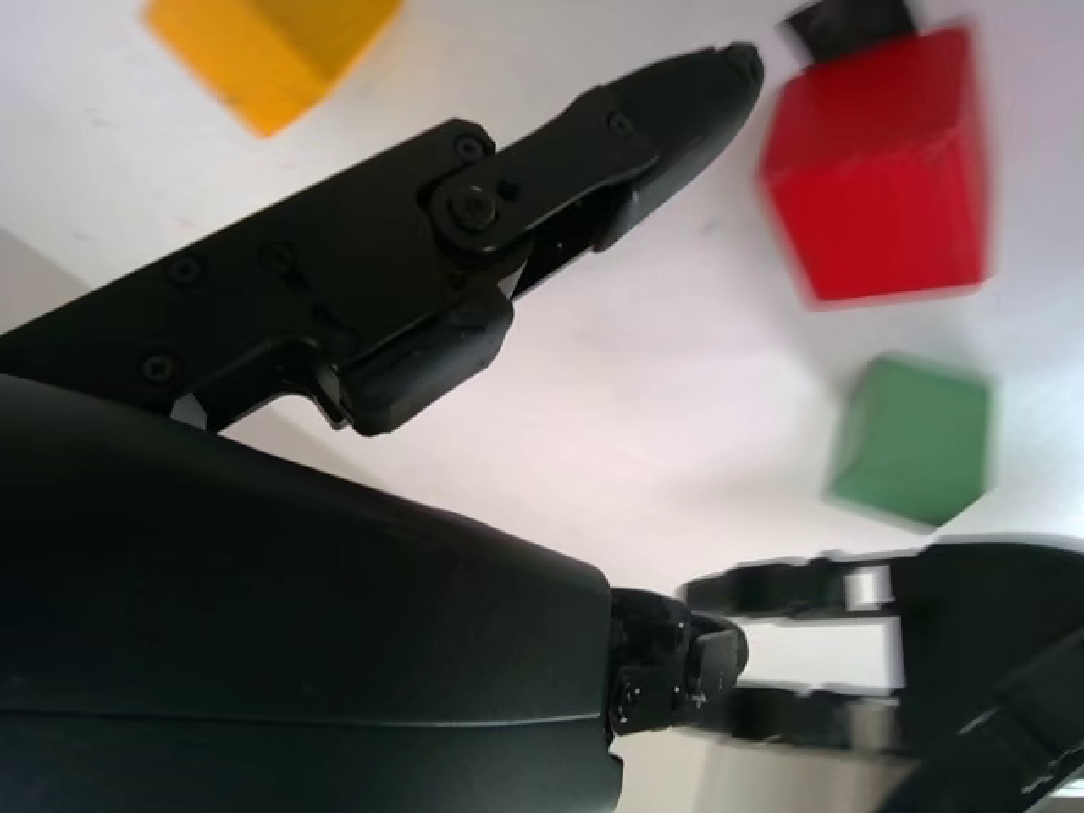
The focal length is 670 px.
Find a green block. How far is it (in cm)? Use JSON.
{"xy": [912, 453], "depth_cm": 25.4}
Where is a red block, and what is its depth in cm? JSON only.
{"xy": [874, 170], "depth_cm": 15.0}
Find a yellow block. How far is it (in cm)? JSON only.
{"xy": [273, 58], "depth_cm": 19.2}
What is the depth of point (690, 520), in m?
0.457
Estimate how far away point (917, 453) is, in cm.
25.4
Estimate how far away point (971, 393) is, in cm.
26.2
